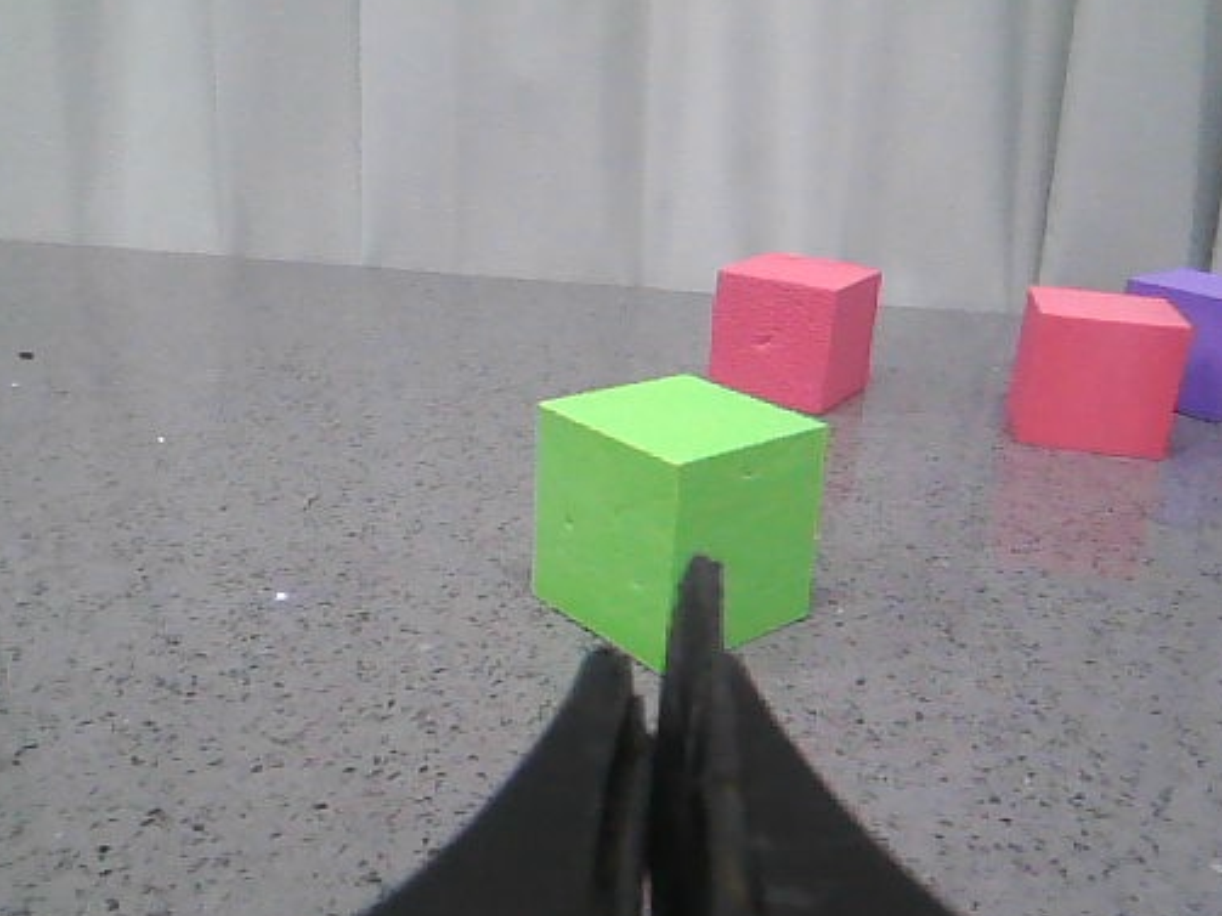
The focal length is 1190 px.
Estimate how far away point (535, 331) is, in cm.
65.9
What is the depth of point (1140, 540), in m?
0.436
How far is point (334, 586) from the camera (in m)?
0.359
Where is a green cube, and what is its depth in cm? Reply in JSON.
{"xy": [664, 470], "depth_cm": 30.4}
